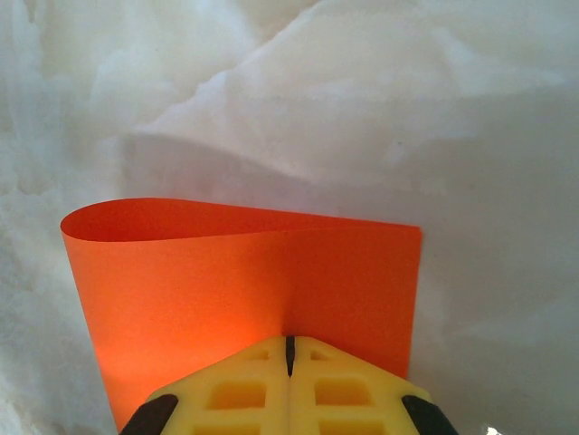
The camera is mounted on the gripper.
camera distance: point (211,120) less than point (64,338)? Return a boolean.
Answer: True
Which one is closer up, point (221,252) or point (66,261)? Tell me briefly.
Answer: Depth-wise, of point (221,252) and point (66,261), the nearer is point (221,252).
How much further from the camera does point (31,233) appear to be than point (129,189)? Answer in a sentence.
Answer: Behind point (129,189), at a greater camera distance, sits point (31,233), by 3.3 centimeters.
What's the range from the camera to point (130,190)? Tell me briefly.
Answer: The distance from the camera to point (130,190) is 11.4 centimeters.
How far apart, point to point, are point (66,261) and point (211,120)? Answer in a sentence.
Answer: In the real scene, point (66,261) and point (211,120) are separated by 9.0 centimeters, point to point.
